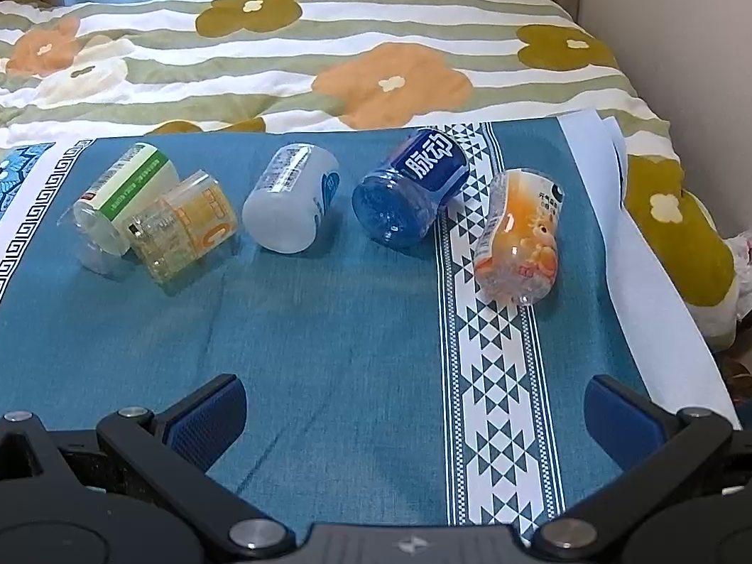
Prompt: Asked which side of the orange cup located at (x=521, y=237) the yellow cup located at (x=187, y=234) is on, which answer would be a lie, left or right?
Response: Right

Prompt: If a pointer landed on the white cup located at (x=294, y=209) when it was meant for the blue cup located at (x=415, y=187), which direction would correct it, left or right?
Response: Right

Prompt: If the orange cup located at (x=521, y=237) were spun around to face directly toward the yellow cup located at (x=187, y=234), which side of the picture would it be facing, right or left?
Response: Left

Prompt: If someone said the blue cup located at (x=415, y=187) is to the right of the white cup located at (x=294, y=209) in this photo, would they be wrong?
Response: No

